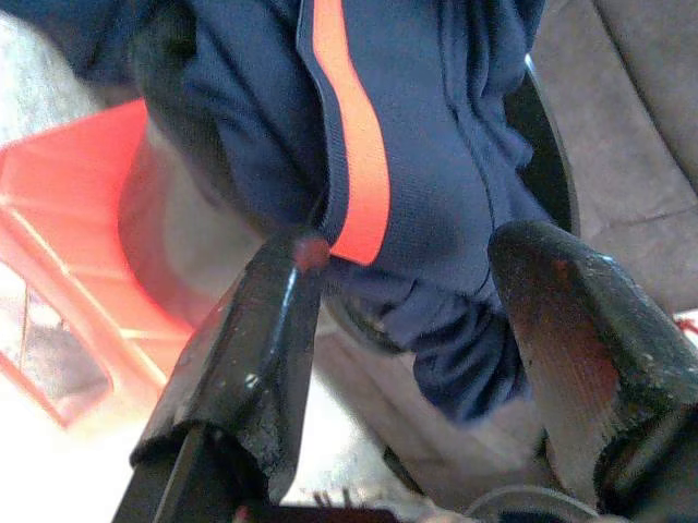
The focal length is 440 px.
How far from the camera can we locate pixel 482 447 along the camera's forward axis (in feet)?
2.48

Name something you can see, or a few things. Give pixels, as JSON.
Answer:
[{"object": "hanging garment", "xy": [436, 142]}]

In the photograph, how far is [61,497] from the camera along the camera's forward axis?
62.4 centimetres

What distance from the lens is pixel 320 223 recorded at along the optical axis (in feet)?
0.35

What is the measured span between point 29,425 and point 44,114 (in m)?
0.52

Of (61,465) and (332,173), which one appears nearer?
(332,173)

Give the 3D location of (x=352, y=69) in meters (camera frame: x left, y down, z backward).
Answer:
(-0.001, -0.053, -0.125)

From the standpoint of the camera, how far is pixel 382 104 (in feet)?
0.42

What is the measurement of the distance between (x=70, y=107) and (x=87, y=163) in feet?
1.88

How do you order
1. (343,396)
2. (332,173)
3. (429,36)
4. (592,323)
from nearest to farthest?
(592,323) < (332,173) < (429,36) < (343,396)

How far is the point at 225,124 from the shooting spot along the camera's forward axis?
10.9 cm

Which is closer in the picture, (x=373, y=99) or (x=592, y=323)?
(x=592, y=323)

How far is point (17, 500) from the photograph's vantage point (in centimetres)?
59.5

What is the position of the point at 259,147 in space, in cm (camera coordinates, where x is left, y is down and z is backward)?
(2.2, -2.7, -10.9)

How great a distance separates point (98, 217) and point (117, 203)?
1.9cm

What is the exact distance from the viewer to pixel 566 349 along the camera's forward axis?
70 mm

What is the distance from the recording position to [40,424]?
63.3 centimetres

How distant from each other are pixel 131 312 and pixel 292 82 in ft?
1.04
